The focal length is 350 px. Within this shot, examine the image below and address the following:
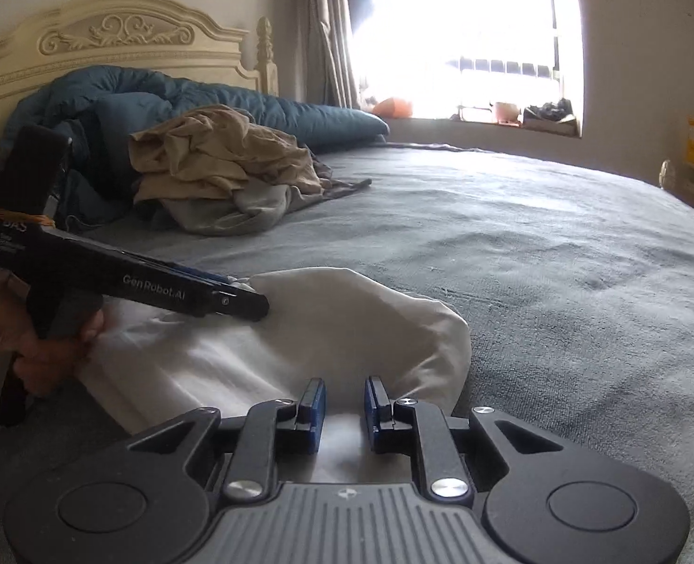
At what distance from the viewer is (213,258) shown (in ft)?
1.194

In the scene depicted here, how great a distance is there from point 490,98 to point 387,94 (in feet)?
2.640

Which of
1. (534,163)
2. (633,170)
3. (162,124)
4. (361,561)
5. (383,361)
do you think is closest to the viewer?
(361,561)

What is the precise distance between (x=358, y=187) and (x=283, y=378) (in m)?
0.524

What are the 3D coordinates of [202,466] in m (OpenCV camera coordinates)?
(-0.033, 0.041, 0.067)

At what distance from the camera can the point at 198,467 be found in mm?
64

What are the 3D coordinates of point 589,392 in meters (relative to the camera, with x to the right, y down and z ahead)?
(0.134, 0.058, 0.153)

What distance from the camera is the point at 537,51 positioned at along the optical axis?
6.492 ft

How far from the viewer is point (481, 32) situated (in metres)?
2.078

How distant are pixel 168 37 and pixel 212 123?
105.7 centimetres

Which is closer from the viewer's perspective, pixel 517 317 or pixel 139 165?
pixel 517 317

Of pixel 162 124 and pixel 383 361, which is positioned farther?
pixel 162 124

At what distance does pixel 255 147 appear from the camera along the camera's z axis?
59.7cm

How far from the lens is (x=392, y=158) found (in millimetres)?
1006

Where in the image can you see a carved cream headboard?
(115, 43)

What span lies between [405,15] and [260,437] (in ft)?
9.901

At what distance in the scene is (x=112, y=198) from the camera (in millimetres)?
670

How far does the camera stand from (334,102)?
6.363 feet

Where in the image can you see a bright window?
[473, 51]
